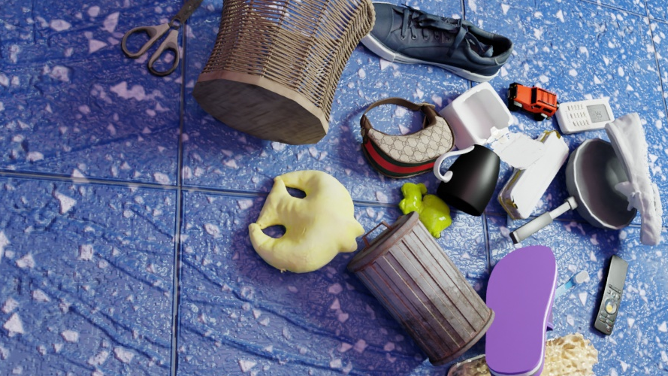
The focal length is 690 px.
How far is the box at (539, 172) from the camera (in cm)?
123.3
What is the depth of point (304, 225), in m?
0.96
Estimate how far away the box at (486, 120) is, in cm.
119.9
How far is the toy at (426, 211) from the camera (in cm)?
111.4
